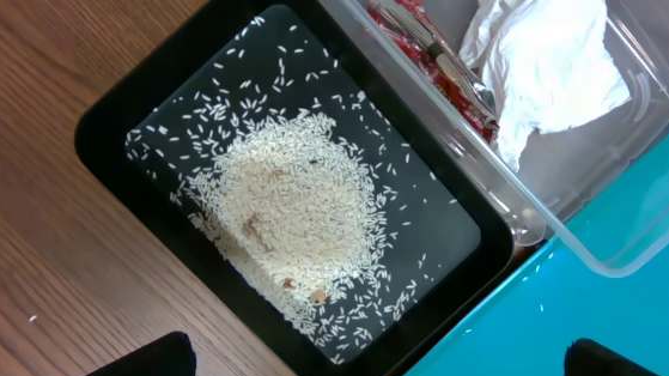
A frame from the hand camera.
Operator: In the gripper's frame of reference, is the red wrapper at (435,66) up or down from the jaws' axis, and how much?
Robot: The TCP, moving up or down in the gripper frame to center on the red wrapper at (435,66), needs to go 4.8 centimeters up.
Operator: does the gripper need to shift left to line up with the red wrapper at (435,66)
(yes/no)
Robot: No.
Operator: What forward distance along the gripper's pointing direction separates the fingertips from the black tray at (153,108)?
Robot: 22.4 centimeters ahead.
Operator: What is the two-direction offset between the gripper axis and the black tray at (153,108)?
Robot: It needs 17.1 centimeters to the left and 1.8 centimeters up.
